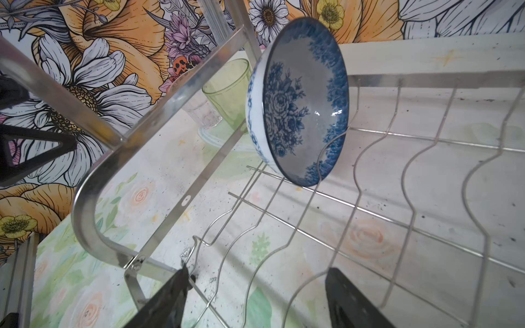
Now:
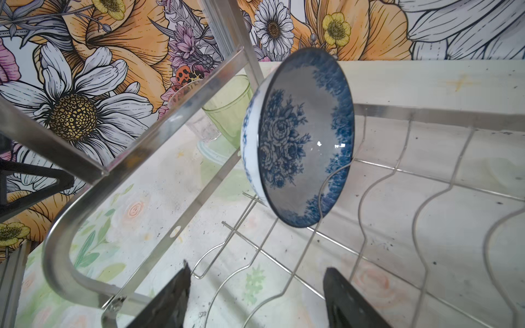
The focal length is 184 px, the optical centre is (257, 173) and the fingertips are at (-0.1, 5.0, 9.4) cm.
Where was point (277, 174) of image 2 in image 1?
[278, 145]
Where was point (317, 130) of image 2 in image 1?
[315, 102]
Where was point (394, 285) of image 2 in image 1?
[387, 238]
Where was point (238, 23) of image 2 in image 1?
[237, 1]
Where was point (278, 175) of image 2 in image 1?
[279, 146]
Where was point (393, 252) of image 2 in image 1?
[387, 210]
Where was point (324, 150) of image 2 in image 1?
[322, 121]
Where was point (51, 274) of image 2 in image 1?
[80, 231]
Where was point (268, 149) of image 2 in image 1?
[269, 120]
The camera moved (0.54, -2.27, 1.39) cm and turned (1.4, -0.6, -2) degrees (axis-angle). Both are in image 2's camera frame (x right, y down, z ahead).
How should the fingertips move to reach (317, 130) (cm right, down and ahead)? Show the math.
Match in image 1: (315, 102)
Lens distortion: small, but non-square pixels can throw off triangulation
Depth by eye ~ 18.2 cm
Right of the camera ~ 6.0 cm
Down from the camera ~ -4.0 cm
From the fingertips = (right, down, depth) - fingertips = (6.0, -4.0, 18.2) - (-0.1, 5.0, 9.4) = (6.1, -9.0, 8.8) cm
Between the fingers? no
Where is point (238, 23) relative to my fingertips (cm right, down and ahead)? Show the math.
Match in image 1: (237, 1)
Lens distortion: small, but non-square pixels can throw off triangulation
Depth by eye ~ 16.0 cm
Right of the camera ~ -1.7 cm
Down from the camera ~ -12.2 cm
From the fingertips = (right, down, depth) - fingertips = (-1.7, -12.2, 16.0) - (-0.1, 5.0, 9.4) = (-1.6, -17.2, 6.6) cm
Between the fingers? no
